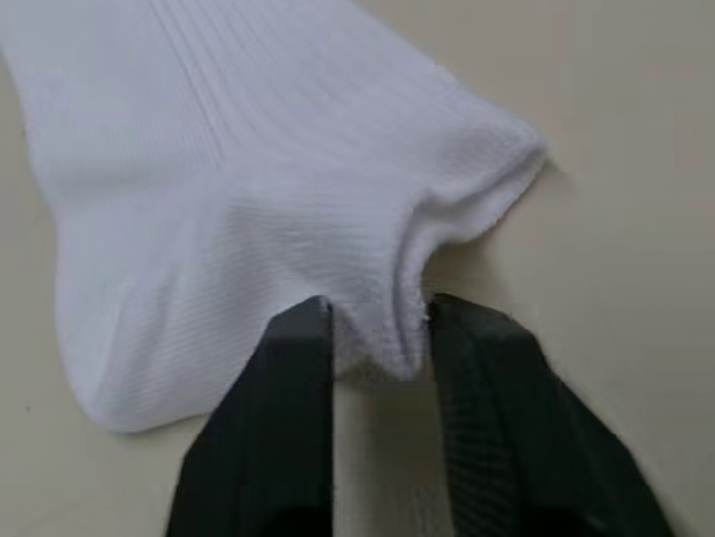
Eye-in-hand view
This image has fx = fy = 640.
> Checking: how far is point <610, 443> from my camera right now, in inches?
Roughly 2.7 in from the viewpoint.
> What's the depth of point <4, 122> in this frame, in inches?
I'd say 6.0 in.
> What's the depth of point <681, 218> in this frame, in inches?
About 4.2 in.
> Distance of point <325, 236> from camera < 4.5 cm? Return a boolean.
false
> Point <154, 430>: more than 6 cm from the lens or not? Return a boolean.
true
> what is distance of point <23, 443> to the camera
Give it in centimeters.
Looks like 11.9 cm.
